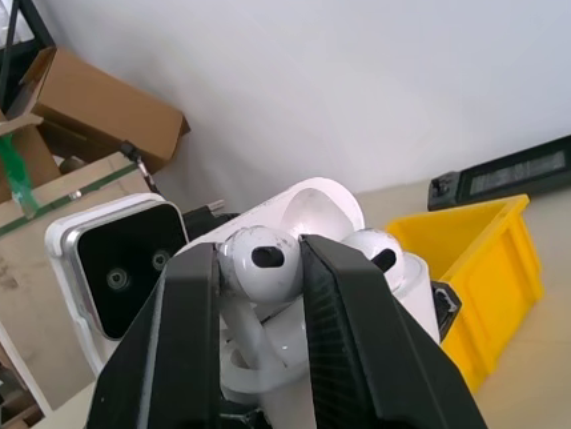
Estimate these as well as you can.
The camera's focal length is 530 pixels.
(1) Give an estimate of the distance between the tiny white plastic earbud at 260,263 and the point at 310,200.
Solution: 42mm
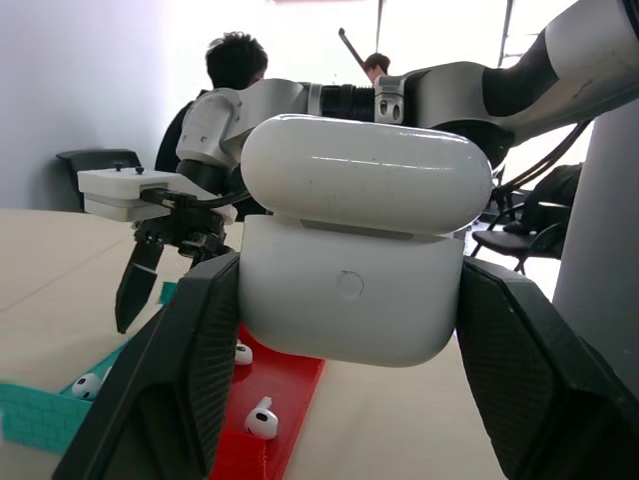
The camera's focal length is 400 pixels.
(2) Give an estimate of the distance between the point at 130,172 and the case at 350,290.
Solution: 230mm
